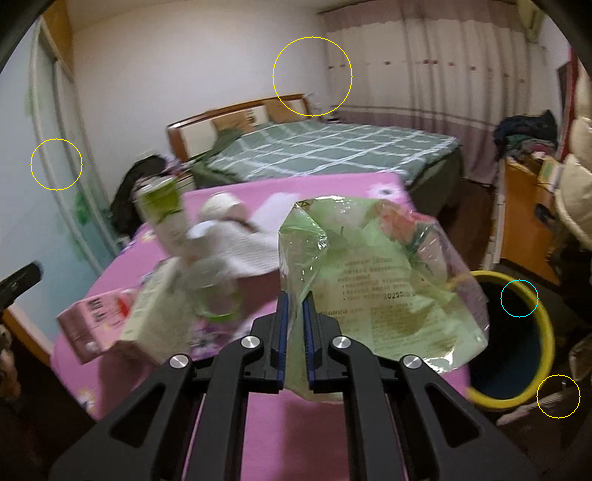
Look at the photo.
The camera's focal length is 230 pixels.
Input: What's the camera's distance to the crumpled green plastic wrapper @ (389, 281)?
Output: Estimated at 0.146 meters.
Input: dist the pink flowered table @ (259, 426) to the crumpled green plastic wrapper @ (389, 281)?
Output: I get 0.162 meters.
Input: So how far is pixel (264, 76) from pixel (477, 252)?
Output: It's about 2.950 meters.
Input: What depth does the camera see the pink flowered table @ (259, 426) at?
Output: 0.147 meters from the camera.
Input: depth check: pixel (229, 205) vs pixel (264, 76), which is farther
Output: It's pixel (264, 76).
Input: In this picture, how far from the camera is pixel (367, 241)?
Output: Depth: 0.153 meters.
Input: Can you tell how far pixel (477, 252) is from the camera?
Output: 1.265 meters, roughly.
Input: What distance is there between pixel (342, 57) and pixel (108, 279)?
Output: My estimate is 3.730 meters.
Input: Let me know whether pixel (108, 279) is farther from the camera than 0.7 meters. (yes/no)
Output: no
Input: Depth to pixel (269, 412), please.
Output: Around 0.158 meters.
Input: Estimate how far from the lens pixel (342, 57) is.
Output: About 2.508 meters from the camera.
